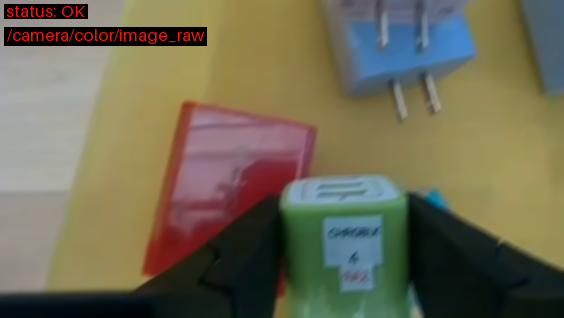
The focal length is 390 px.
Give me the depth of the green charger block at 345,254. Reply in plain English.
About 8.7 cm from the camera.
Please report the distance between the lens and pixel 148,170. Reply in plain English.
I'd estimate 15.0 cm.
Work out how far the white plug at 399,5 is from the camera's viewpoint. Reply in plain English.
About 11.3 cm from the camera.
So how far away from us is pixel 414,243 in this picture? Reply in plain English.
About 9.2 cm from the camera.
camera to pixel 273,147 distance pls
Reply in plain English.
11.9 cm or so.
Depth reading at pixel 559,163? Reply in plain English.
Looks like 15.5 cm.
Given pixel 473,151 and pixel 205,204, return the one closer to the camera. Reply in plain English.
Pixel 205,204 is the nearer one.
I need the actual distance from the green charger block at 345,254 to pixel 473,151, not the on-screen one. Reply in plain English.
~9.7 cm
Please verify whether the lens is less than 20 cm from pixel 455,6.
Yes.
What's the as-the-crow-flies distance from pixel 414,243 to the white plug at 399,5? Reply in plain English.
7.1 cm
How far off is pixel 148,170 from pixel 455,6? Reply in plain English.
Somewhere around 12.2 cm.
